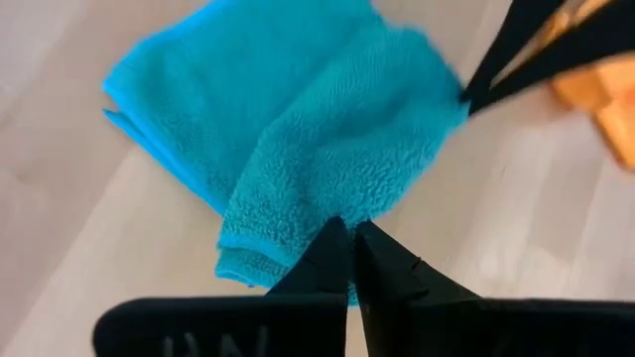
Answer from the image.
* **the surface at [2, 187] to the surface at [205, 76] dist:** 96 millimeters
* **the surface at [532, 74] to the surface at [14, 209] dist:** 223 millimeters
* **the surface at [183, 58] to the surface at [133, 220] dist:** 80 millimeters
* **the surface at [610, 130] depth:** 241 millimeters
* **lens-to-surface at [532, 74] distance:** 132 millimeters
